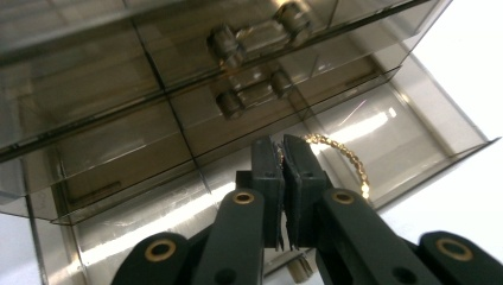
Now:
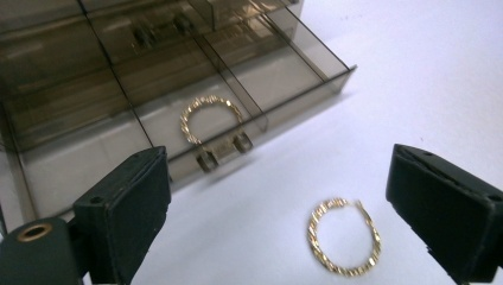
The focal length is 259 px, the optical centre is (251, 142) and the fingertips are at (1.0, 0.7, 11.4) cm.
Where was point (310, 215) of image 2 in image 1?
out of view
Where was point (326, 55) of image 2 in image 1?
[449, 111]
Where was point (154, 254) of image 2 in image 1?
out of view
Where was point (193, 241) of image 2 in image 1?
out of view
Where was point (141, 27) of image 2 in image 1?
[227, 91]
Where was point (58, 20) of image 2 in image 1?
[133, 100]
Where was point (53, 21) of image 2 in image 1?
[128, 102]
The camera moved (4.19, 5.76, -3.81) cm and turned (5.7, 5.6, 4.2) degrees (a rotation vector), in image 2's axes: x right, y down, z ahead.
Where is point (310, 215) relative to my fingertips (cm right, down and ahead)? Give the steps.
In image 1: out of view, so can't triangulate
Estimated depth ≈ 16.2 cm
Right of the camera = (x - centre x) * depth / focal length = (310 - 251) * 16.2 / 259 = 3.7 cm
Down from the camera = (y - centre y) * depth / focal length = (215 - 142) * 16.2 / 259 = 4.6 cm
Offset = (right, down, depth) - fingertips = (3.7, 4.6, 16.2) - (1.0, 0.7, 11.4) = (2.7, 3.9, 4.8) cm
Between the fingers? no
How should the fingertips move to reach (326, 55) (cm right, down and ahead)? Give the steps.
In image 1: (449, 111)
Lens distortion: small
Without the rotation = (449, 111) rotated by (-5.7, -5.6, -4.2) degrees = (408, 126)
Disparity in x = 408 - 326 = 82 px
Pixels from centre = 408 - 251 = 157 px
Depth = (focal length * move right - pixels from centre * move ahead) / disparity = (259 * 4.19 - 157 * (-3.81)) / 82 = (1085.21 - (-598.17)) / 82 = 1683.38 / 82 = 20.5 cm
Right of the camera = (x - centre x) * depth / focal length = (326 - 251) * 20.5 / 259 = 5.9 cm
Down from the camera = (y - centre y) * depth / focal length = (55 - 142) * 20.5 / 259 = -6.9 cm
Offset = (right, down, depth) - fingertips = (5.9, -6.9, 20.5) - (1.0, 0.7, 11.4) = (4.9, -7.6, 9.1) cm
Between the fingers? no
